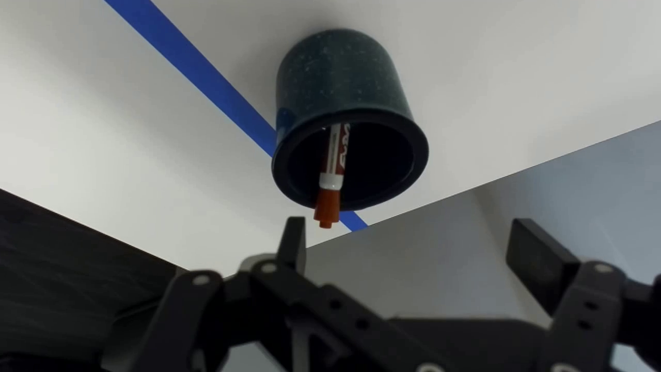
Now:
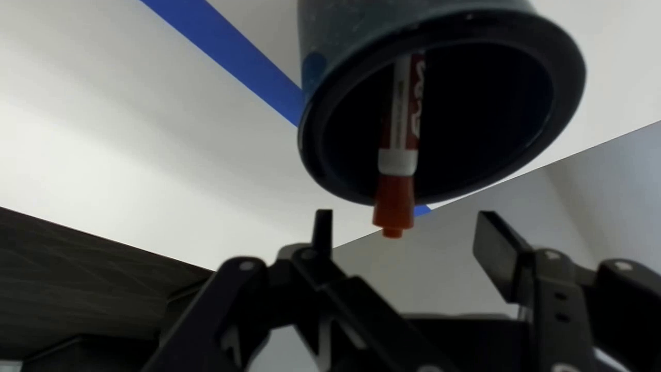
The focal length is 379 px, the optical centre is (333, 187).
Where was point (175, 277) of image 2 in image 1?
[126, 293]
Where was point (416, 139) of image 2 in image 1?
[342, 168]
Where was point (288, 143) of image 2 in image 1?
[262, 166]
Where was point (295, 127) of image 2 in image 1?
[267, 153]
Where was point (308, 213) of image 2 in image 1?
[271, 222]
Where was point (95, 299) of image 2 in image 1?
[36, 313]
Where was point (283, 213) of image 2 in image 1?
[251, 221]
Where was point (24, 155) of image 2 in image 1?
[63, 159]
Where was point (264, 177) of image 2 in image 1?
[240, 190]
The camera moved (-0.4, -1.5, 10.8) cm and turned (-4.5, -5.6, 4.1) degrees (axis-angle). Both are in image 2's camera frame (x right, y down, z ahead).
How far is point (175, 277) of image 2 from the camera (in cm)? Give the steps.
In image 1: (126, 293)
Lens distortion: small
With the camera's turn undone = (126, 293) rotated by (4.5, 5.6, -4.1) degrees = (182, 270)
Disparity in x = 182 − 175 = 7 px, too small to triangulate
Depth by eye ≈ 216.7 cm
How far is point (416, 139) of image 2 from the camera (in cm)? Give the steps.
In image 1: (342, 168)
Lens distortion: small
With the camera's turn undone = (342, 168) rotated by (4.5, 5.6, -4.1) degrees = (377, 136)
Disparity in x = 377 − 416 = -39 px
Pixels from centre = 377 − 333 = 44 px
Depth = (focal length × move right − pixels from centre × move ahead) ÷ disparity = (379 × (-0.4) − 44 × 10.8) ÷ (-39) = (-151.6 − 475.2) ÷ (-39) = -626.8 ÷ (-39) = 16.1 cm
